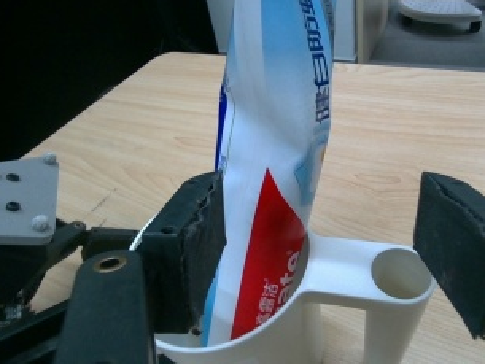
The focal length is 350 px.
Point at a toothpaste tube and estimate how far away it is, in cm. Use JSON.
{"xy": [275, 88], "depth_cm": 10.1}
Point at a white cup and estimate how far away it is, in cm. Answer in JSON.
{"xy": [366, 275], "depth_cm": 11.7}
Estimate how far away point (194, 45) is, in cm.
150.5
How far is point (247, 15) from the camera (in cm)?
9.6
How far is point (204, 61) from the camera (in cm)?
49.4
